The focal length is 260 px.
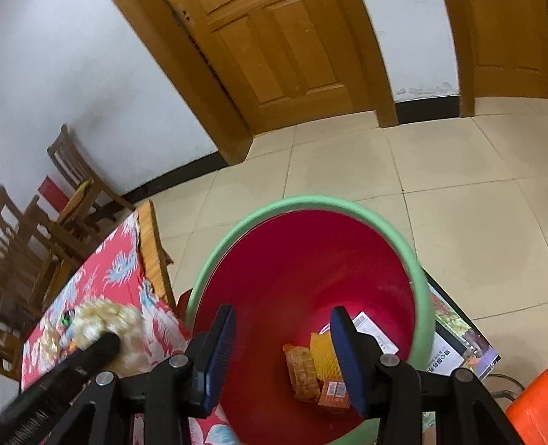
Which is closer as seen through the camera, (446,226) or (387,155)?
(446,226)

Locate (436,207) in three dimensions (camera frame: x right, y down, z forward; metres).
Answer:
(0.561, -0.065, 0.773)

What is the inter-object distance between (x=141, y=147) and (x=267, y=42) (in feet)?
3.317

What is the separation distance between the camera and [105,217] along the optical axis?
2010 mm

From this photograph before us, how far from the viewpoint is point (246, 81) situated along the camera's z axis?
1352mm

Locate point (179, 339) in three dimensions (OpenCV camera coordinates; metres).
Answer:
(-0.082, 0.099, 0.197)

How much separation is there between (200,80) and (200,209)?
0.722m

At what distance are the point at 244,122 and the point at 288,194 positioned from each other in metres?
0.708

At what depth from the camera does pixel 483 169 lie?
761 millimetres

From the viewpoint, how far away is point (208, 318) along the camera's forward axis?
0.912 ft

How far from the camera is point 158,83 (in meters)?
1.141

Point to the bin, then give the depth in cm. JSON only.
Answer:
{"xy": [420, 286], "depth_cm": 15.5}

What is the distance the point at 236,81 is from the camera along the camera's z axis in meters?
1.359

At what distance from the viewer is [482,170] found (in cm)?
76.2

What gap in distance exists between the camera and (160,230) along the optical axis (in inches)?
57.66

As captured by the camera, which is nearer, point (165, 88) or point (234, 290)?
point (234, 290)

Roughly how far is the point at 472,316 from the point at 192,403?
0.743 m

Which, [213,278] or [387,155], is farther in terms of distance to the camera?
[387,155]
